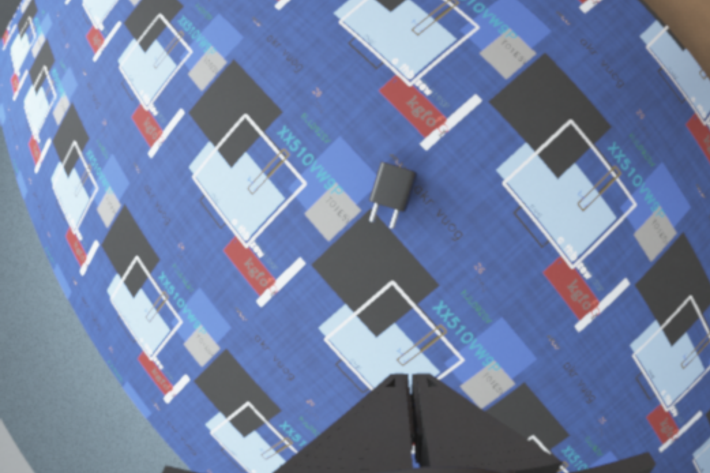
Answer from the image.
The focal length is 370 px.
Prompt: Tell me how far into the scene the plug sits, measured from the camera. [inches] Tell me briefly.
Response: Roughly 12 in.

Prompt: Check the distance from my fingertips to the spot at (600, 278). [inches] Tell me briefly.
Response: roughly 11 in

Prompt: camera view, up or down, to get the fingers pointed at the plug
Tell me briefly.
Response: Up in the wrist-cam view.

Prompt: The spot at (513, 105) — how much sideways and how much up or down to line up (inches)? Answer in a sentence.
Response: The offset is 4 in to the right and 4 in up.

